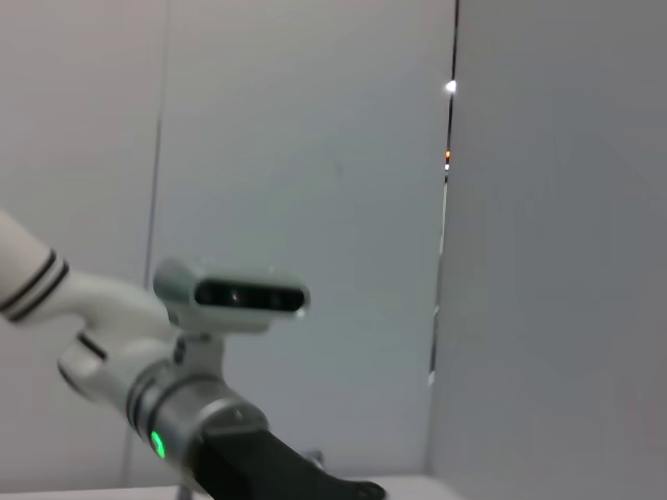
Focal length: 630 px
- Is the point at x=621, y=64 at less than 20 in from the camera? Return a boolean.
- False
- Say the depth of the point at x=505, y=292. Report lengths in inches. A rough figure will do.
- 33 in.
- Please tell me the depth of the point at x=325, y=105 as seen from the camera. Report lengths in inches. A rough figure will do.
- 35 in.
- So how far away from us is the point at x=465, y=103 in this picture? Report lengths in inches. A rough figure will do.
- 37 in.
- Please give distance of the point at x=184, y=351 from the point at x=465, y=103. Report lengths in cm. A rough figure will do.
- 64 cm.
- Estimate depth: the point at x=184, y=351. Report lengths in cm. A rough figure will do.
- 46 cm.
